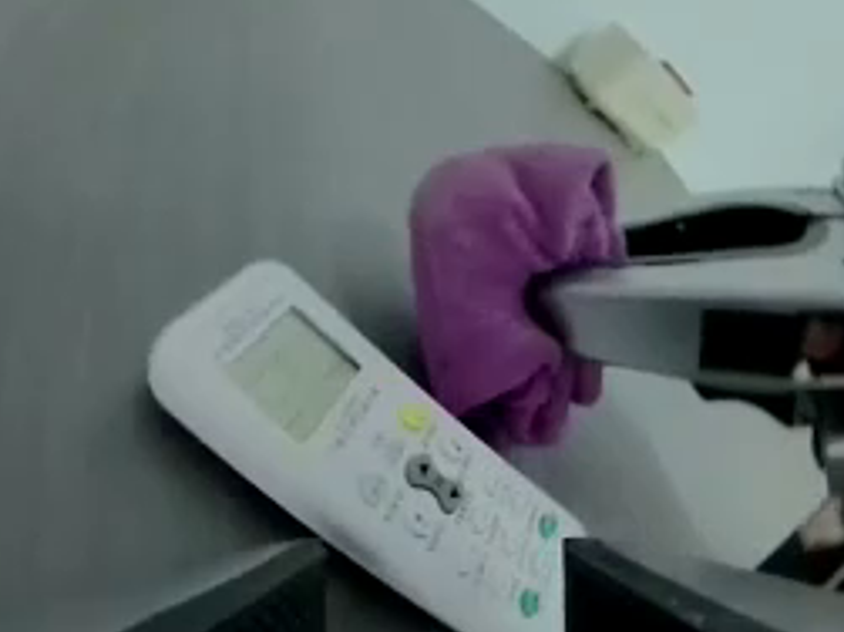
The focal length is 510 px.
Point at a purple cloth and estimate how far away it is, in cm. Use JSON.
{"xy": [502, 223], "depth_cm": 14.0}
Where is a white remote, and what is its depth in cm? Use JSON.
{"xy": [263, 364], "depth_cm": 11.6}
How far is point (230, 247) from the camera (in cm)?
15.5
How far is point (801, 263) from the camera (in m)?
0.12
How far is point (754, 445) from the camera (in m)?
0.38
